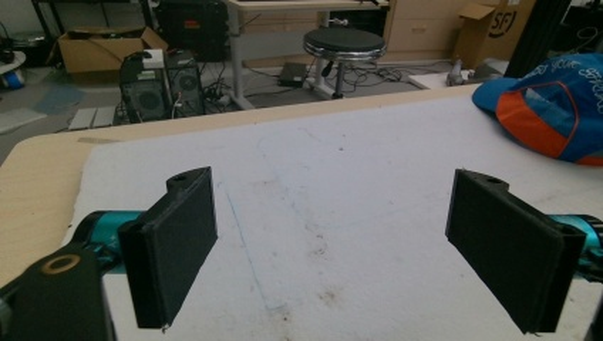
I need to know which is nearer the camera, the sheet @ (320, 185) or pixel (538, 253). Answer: pixel (538, 253)
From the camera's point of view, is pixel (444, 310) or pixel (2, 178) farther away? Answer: pixel (2, 178)
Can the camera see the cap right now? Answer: yep
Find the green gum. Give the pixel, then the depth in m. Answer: no green gum visible
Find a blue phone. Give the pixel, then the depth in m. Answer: no blue phone in this image
